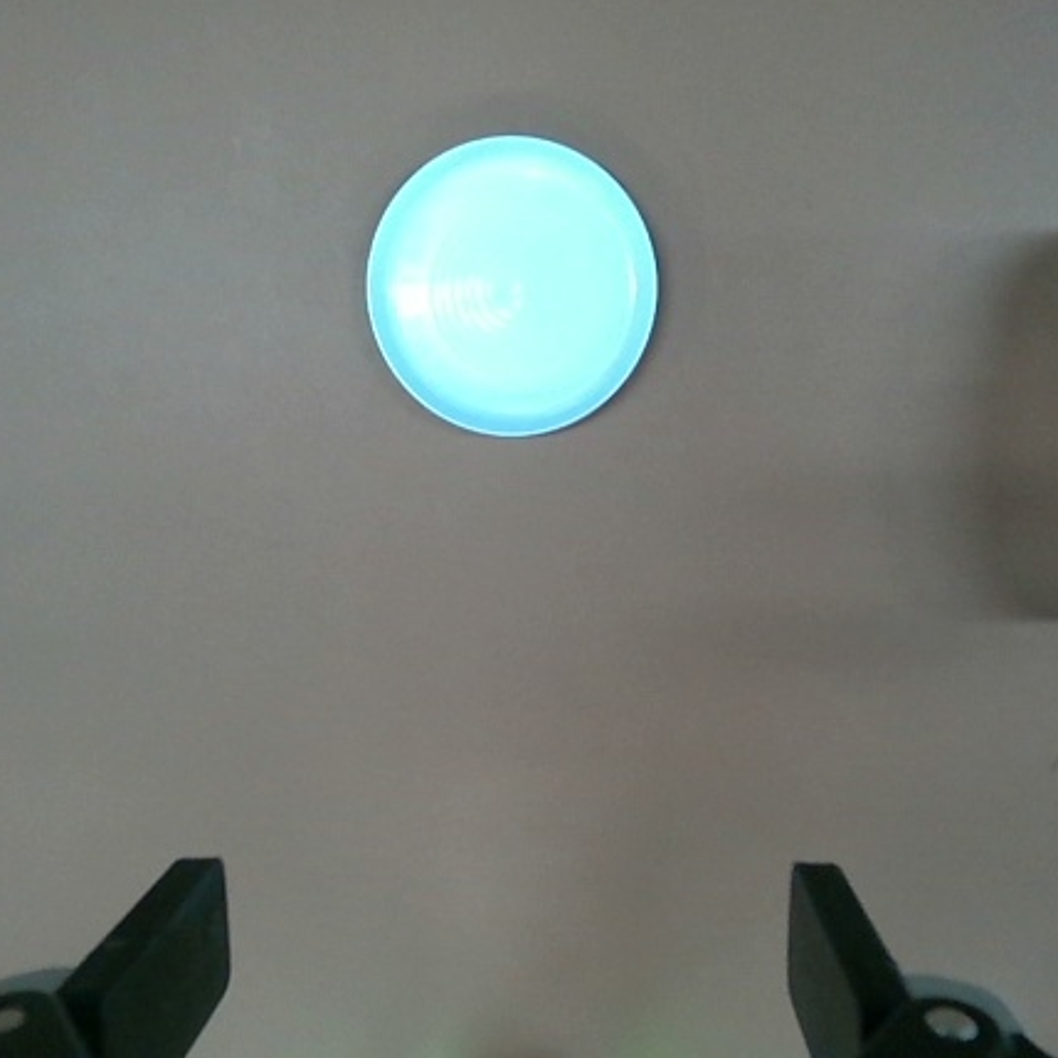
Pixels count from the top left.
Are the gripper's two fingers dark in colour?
Yes, both of the gripper's fingers are dark.

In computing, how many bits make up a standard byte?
A standard byte is made up of eight bits.

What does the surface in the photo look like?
It is a plain, smooth, greyish-brown surface with some soft shadows.

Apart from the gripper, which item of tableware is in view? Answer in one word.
Plate

check: width of the blue plate seen at [509, 287] < 9 inches? Write 1 for yes and 0 for no.
1

